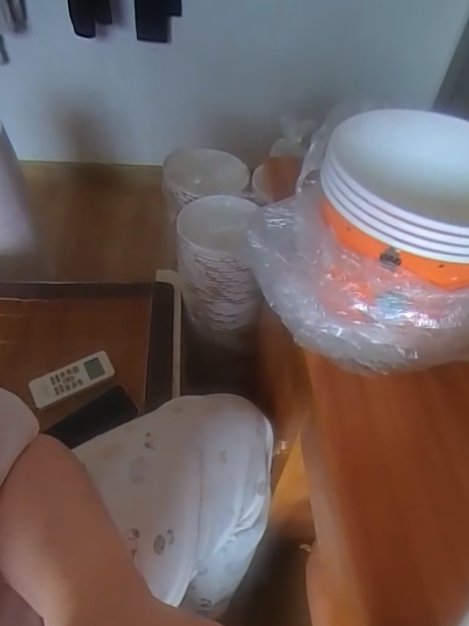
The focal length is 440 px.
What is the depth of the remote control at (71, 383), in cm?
73.4
